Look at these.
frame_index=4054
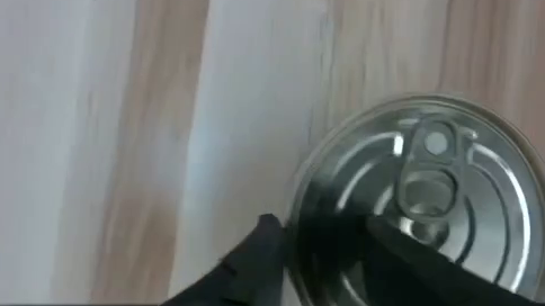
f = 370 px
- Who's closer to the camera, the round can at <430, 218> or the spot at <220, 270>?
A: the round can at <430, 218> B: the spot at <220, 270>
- B
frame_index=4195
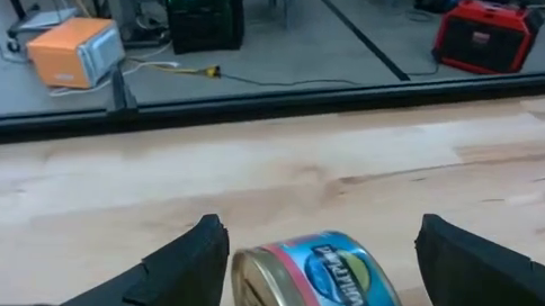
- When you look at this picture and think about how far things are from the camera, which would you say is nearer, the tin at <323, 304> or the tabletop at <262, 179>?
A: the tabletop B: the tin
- B
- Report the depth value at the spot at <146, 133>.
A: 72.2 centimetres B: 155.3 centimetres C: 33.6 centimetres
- C
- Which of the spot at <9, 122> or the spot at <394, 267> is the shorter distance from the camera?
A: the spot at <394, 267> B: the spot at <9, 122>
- A
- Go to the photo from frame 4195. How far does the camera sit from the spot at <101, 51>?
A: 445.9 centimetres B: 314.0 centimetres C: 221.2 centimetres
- C
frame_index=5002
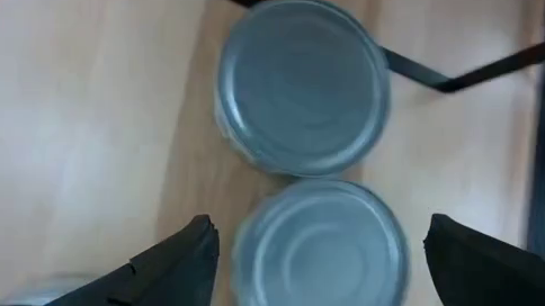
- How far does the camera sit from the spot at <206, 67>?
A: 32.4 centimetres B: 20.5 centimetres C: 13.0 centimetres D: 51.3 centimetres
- B
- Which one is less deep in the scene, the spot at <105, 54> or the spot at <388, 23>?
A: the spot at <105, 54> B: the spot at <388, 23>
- A
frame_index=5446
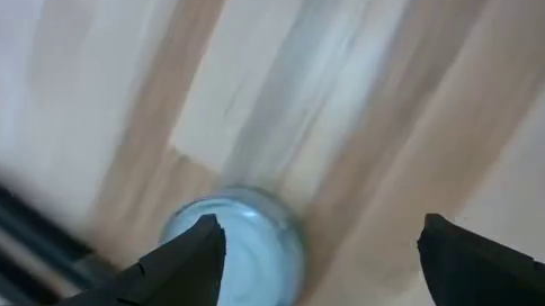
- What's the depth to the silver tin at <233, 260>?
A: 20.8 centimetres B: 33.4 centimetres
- A
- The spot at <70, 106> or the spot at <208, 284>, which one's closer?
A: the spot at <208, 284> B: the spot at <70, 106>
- A
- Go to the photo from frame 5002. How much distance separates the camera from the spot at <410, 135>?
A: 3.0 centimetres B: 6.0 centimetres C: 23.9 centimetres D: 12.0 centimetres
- C
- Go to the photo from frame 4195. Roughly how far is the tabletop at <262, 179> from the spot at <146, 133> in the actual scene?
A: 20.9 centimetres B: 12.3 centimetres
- B
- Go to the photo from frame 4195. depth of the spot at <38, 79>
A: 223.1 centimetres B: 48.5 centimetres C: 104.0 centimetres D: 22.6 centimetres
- A
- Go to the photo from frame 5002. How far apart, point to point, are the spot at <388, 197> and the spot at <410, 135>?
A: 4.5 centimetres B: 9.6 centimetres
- A
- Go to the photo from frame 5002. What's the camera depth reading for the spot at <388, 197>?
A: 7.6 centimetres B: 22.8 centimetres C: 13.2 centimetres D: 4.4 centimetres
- B
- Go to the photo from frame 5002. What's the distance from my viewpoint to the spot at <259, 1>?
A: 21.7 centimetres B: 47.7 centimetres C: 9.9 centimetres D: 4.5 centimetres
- A
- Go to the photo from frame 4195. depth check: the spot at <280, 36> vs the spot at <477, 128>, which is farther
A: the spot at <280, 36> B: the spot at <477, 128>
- A
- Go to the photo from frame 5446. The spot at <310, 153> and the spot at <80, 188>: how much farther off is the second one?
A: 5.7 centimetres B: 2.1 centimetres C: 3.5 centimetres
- A
